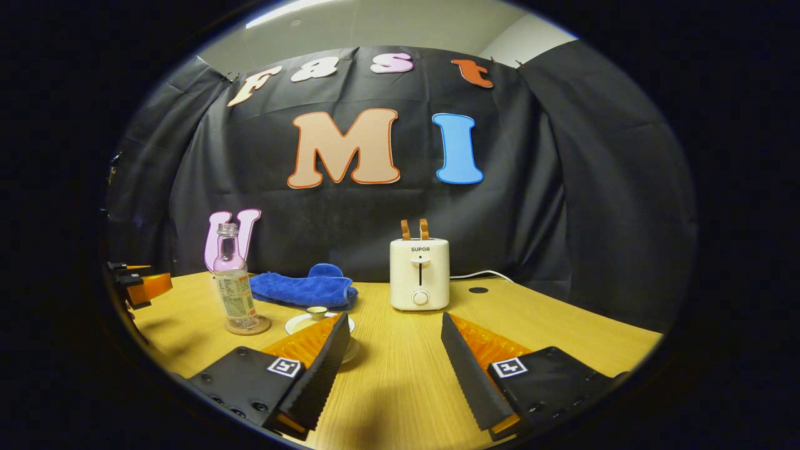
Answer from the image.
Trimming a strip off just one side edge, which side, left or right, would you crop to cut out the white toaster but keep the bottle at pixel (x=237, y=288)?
Right.
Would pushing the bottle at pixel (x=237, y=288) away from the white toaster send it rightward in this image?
No.
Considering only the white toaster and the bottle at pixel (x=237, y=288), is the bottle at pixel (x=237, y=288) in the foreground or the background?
The foreground.
